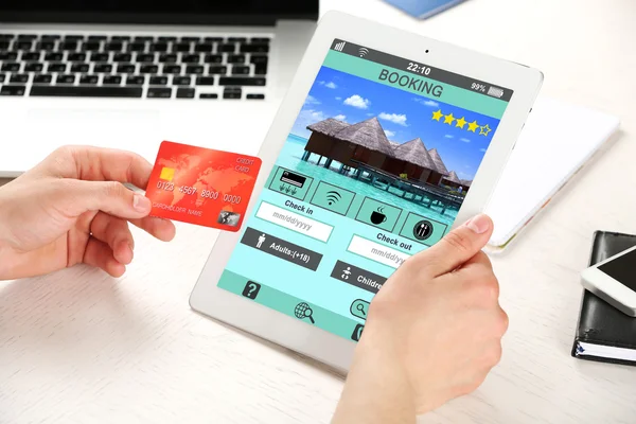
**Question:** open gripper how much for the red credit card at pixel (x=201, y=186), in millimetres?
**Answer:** About 79 mm across.

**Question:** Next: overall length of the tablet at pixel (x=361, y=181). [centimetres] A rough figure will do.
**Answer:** That's around 27 cm.

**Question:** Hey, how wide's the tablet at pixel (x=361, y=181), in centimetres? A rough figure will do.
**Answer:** That'd be about 17 cm.

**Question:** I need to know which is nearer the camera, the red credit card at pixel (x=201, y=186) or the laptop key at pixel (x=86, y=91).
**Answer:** The red credit card is in front.

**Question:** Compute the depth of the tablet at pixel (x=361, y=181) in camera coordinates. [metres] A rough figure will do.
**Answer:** About 0.81 m from the camera.

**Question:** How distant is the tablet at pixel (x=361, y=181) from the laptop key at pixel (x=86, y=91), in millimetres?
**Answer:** That's roughly 313 mm.

